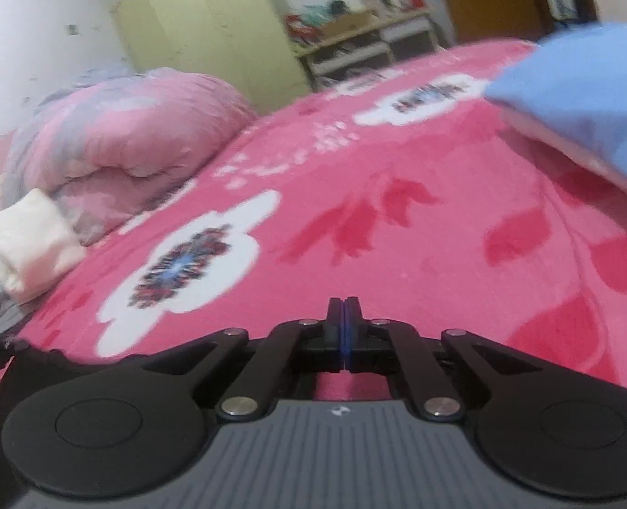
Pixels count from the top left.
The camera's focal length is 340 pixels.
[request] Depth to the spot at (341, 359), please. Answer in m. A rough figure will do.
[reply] The camera is 0.1 metres from the spot at (341, 359).
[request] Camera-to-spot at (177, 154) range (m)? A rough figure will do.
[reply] 0.7 metres or so.
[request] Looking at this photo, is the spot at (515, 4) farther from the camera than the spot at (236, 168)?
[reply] Yes.
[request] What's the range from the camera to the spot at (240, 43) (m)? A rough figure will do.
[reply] I'd say 1.8 metres.
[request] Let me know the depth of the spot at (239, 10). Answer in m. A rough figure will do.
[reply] 1.6 metres or so.
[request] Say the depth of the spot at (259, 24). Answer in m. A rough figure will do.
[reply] About 1.7 metres.
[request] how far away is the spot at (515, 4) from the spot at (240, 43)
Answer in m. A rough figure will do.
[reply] It comes to 1.8 metres.
